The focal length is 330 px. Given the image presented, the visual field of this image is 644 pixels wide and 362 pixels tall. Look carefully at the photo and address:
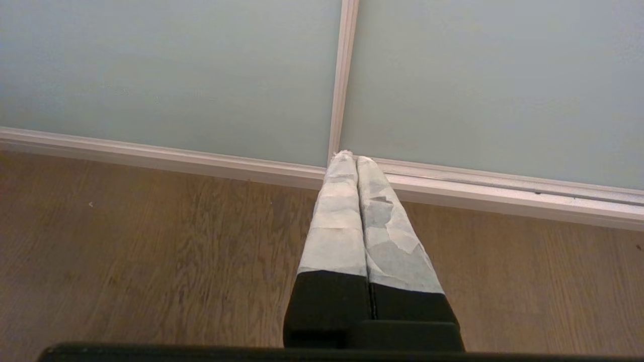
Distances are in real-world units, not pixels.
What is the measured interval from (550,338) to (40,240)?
106.5cm

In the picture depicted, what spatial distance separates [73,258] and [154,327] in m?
0.241

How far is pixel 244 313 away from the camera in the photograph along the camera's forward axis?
2.043 ft

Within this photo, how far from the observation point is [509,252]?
0.696 meters

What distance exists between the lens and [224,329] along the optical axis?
1.999 feet

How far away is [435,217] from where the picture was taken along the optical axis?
720 millimetres

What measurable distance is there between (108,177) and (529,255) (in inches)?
38.12

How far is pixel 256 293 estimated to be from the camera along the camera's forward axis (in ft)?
2.098

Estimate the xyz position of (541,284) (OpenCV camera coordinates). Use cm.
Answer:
(45.5, 21.2, 66.8)

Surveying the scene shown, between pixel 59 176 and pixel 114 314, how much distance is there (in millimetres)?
385

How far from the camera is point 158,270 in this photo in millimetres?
656

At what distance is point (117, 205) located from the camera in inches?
28.54

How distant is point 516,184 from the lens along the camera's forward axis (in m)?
0.720

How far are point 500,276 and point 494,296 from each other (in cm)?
4.6

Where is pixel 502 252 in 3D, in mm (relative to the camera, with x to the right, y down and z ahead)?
(389, 152, 695)

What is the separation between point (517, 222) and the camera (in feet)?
2.384

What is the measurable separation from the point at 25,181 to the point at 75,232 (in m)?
0.224

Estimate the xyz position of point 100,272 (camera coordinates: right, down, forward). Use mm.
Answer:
(-451, 183, 654)
